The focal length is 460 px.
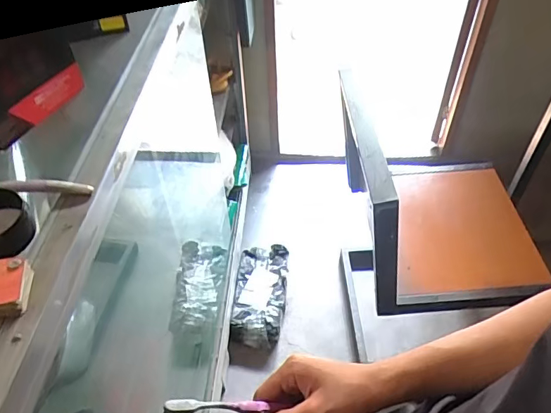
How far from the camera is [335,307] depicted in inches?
66.08

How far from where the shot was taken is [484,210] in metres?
1.249

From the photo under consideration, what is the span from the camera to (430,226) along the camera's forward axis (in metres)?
1.213

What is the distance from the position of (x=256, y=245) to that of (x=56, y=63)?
1187 millimetres

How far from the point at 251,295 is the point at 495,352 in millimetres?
1164

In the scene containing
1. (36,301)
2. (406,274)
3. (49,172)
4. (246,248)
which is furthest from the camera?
(246,248)

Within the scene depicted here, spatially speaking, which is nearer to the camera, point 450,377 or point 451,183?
point 450,377

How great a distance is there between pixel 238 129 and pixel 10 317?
131.8cm

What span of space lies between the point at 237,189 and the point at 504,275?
90.9cm

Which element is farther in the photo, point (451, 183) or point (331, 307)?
point (331, 307)

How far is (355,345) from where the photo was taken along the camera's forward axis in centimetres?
150.8

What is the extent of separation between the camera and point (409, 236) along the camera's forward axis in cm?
119.4

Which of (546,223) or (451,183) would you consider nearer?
(451,183)

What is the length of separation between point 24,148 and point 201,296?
0.891 meters

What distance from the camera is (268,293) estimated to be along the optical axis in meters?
1.549

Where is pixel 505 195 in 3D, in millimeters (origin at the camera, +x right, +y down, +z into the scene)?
(636, -29, 1255)

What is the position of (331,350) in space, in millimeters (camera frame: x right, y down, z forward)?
(188, 479, 1510)

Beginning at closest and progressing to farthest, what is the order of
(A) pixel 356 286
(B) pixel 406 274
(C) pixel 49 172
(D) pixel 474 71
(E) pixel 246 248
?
(C) pixel 49 172 < (B) pixel 406 274 < (D) pixel 474 71 < (A) pixel 356 286 < (E) pixel 246 248

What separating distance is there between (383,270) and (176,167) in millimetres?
1106

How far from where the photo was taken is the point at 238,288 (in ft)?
5.059

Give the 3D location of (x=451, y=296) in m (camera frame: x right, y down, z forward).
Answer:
(0.432, 0.221, 1.114)

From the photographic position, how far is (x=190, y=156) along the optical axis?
7.059 ft

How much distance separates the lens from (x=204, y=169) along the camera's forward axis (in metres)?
1.845
